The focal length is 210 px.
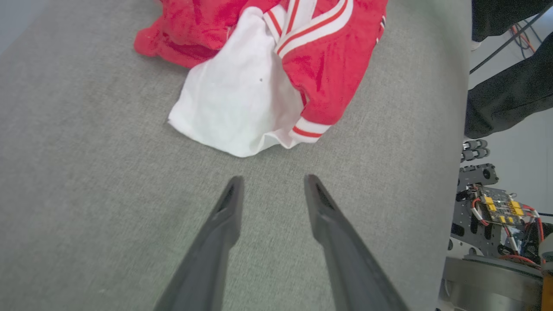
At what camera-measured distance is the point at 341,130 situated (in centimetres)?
22.8

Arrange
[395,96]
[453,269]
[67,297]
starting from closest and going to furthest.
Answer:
[67,297] < [395,96] < [453,269]

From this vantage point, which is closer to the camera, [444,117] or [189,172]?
[189,172]

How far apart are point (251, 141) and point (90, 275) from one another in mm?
159

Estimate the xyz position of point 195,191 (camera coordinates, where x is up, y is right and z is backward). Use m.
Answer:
(-0.036, -0.068, -0.182)

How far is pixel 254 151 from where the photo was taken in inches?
7.36

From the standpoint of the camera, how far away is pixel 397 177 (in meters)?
0.236

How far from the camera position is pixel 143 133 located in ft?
0.621

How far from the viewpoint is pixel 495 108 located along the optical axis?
0.547m

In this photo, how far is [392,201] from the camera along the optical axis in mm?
227

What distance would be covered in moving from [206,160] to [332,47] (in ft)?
0.461

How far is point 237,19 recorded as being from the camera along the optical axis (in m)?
0.175

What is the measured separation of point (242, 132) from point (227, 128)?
13mm

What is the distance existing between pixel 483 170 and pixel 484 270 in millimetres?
258

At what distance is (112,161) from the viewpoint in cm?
17.9

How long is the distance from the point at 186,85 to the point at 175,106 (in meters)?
0.021

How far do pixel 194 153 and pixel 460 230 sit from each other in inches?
24.06

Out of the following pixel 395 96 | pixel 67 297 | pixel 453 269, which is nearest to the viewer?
pixel 67 297

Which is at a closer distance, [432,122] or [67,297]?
[67,297]

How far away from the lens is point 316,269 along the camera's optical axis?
18.6 cm

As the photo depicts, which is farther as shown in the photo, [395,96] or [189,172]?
[395,96]

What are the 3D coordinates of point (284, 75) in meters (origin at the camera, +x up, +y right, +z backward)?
(0.063, 0.008, -0.181)

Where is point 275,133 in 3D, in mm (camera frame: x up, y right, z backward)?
(13, 0, -175)
